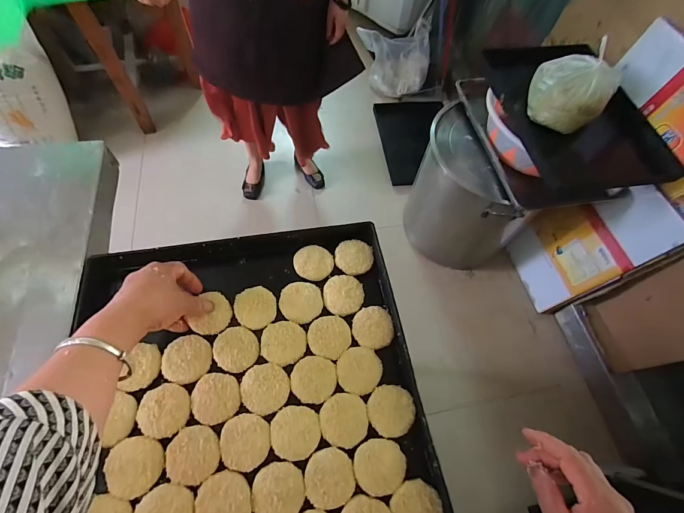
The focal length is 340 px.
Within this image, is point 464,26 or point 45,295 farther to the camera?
point 464,26

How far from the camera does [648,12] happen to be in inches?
41.76

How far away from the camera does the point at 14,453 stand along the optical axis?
0.697 ft

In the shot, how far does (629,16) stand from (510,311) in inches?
42.59

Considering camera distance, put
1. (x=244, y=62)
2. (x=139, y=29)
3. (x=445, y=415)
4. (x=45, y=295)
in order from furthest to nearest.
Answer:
(x=139, y=29), (x=445, y=415), (x=244, y=62), (x=45, y=295)

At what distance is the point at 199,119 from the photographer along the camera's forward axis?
69.33 inches

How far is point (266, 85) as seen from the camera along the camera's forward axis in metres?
1.073

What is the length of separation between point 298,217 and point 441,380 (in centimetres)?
96.6

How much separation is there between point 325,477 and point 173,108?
190.0cm

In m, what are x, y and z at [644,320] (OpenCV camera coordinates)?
(0.971, 0.204, 1.086)

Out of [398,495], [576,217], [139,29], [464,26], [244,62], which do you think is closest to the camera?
[398,495]

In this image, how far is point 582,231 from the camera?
1.196 meters

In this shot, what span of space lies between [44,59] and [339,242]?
153.4cm

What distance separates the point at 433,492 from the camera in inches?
15.09

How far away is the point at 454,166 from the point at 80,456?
1.155 meters

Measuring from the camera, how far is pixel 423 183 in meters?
1.289

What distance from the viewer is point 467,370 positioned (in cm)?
146.1

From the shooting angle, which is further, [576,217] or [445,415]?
[445,415]

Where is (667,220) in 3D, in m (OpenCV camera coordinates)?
(0.913, -0.100, 0.949)

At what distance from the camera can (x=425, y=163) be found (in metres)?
1.246

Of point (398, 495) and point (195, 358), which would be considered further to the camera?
point (195, 358)

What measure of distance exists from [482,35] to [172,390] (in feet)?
6.870

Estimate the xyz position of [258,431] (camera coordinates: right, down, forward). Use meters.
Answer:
(-0.100, 0.208, 0.402)
